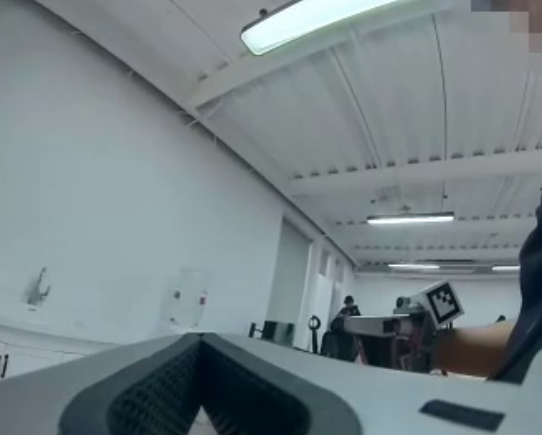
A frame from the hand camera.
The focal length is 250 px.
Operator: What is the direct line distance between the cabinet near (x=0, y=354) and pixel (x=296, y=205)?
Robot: 382.0 cm
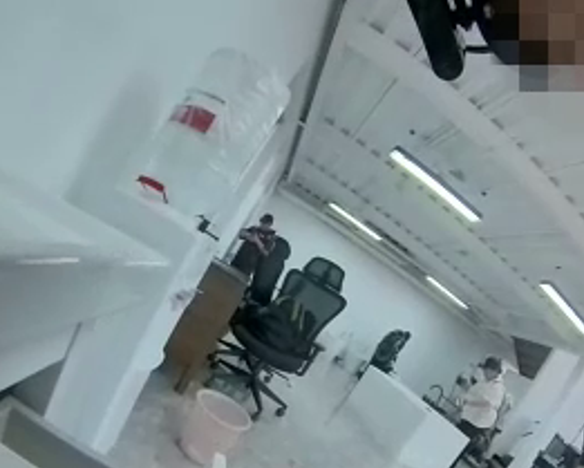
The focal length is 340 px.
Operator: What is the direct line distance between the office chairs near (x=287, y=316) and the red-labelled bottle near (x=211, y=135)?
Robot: 173.5 cm
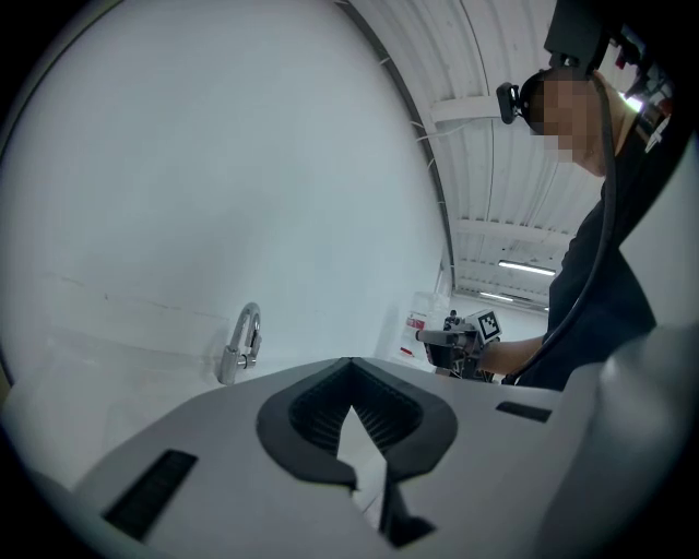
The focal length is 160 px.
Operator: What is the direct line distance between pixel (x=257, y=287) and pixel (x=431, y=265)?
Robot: 234.9 cm
